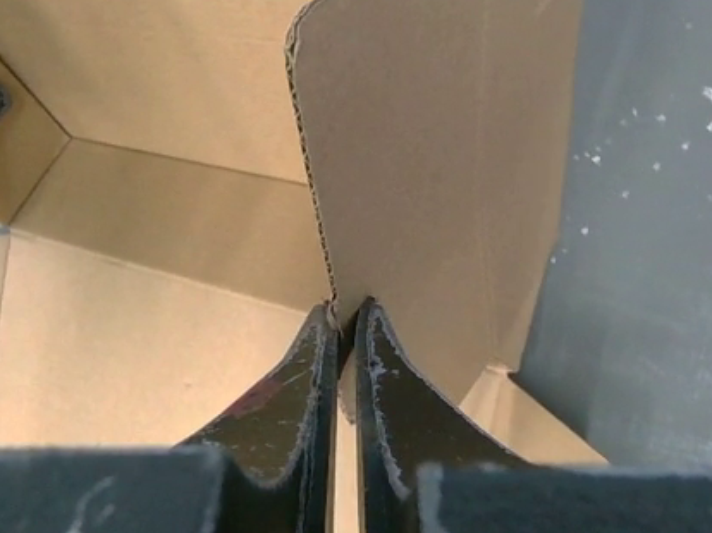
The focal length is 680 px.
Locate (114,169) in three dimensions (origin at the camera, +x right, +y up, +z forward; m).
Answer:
(-0.122, 0.049, 0.340)

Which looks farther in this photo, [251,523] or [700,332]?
[700,332]

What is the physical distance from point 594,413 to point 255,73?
7.22 inches

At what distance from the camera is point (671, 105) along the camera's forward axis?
0.255 metres

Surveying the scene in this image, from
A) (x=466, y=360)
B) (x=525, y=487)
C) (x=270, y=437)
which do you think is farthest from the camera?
(x=466, y=360)

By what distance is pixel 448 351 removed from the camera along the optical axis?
0.653 ft

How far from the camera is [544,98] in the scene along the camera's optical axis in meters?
0.186

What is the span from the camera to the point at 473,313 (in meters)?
0.205

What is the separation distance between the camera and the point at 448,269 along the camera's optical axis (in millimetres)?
175

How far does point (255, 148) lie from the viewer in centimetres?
29.6

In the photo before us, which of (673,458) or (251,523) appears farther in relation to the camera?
(673,458)

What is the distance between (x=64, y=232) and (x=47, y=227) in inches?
0.47

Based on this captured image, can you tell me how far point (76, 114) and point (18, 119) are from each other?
0.090 feet

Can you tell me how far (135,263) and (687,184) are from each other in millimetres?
239

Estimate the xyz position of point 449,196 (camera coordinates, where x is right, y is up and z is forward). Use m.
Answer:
(0.022, 0.017, 0.160)

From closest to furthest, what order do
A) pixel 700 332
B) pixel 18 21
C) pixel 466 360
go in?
pixel 466 360 → pixel 700 332 → pixel 18 21

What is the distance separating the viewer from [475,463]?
0.073 meters

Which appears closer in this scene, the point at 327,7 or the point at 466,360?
the point at 327,7

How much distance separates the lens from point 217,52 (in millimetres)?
248

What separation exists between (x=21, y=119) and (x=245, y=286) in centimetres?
14.4

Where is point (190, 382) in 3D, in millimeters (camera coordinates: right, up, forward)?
(-72, -50, 299)

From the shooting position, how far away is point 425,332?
17.8cm

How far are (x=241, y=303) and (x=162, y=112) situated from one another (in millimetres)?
92
